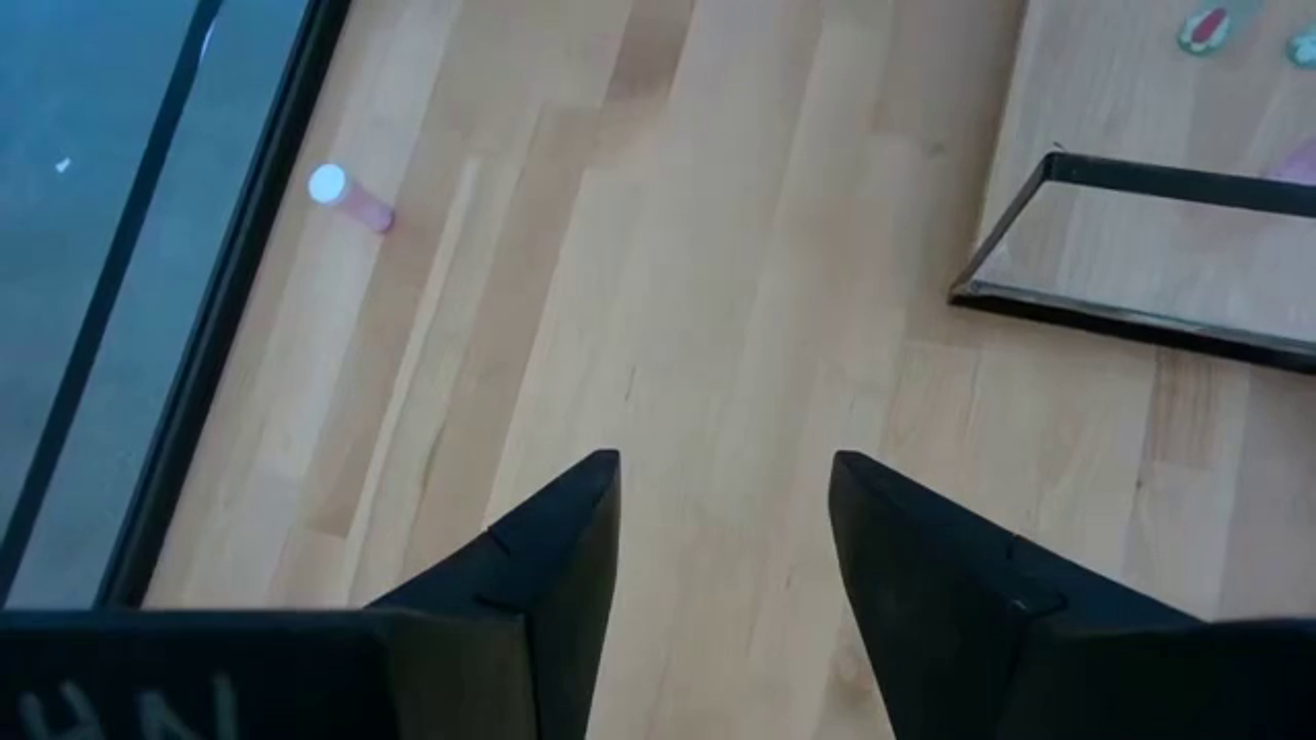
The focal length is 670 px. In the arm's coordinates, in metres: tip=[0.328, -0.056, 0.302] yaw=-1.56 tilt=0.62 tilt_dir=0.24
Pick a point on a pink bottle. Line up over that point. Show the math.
Pink bottle: at (340, 194)
Spot straight below the gripper: (763, 533)
Gap right in the picture ≈ -0.270 m
Gap up in the picture ≈ 0.220 m
Picture right, in the arm's axes = (cos(yaw), sin(yaw)) = (cos(-1.56), sin(-1.56)) = (0.011, -1.000)
Picture up, in the arm's axes = (-sin(yaw), cos(yaw)) = (1.000, 0.011)
Move = gap right * picture right + gap up * picture up = -0.270 * (0.011, -1.000) + 0.220 * (1.000, 0.011) = (0.217, 0.272) m
New position = tip + move = (0.328, -0.056) + (0.217, 0.272) = (0.545, 0.216) m
Distance to move = sqrt(0.217^2 + 0.272^2) = 0.348 m
Lined up before moving (within 0.02 m)? 0.348 >= 0.02, so no
